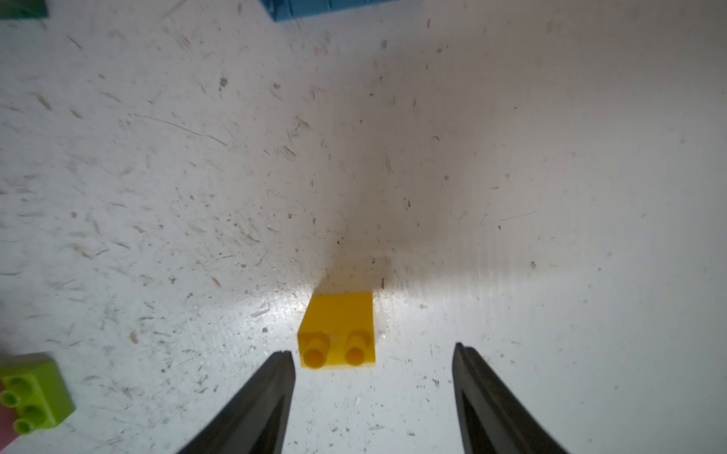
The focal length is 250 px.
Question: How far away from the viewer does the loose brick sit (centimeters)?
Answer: Relative to the camera, the loose brick sits at a depth of 10.8 centimeters.

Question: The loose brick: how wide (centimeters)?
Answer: The breadth of the loose brick is about 3.2 centimeters.

